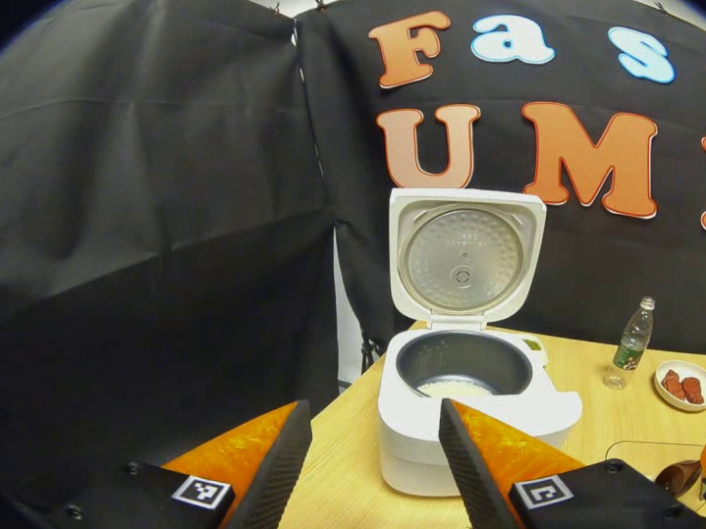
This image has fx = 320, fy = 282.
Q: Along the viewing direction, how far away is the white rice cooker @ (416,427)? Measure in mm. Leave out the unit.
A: 269
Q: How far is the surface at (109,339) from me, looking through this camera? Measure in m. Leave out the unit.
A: 0.463
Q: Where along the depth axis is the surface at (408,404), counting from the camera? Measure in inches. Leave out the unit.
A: 12.0
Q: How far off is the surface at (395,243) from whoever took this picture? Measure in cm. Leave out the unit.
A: 49.4
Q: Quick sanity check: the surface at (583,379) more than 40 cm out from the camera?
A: yes
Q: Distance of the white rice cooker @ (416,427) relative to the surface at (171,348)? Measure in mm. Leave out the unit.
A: 587
